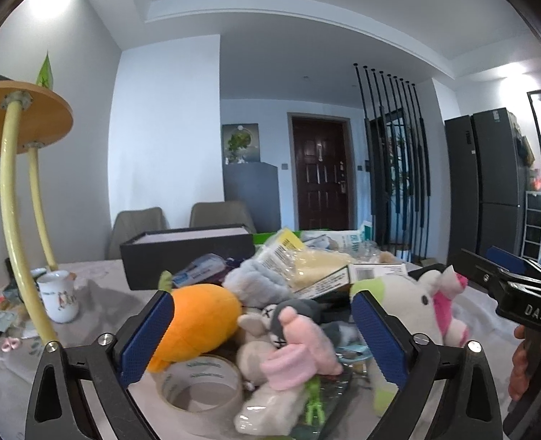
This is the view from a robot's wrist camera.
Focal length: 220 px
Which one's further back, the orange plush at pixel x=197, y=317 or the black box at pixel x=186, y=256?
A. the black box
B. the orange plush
A.

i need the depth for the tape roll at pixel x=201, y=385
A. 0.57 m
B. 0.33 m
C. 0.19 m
C.

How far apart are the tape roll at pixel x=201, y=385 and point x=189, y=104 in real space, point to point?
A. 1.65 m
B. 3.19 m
A.

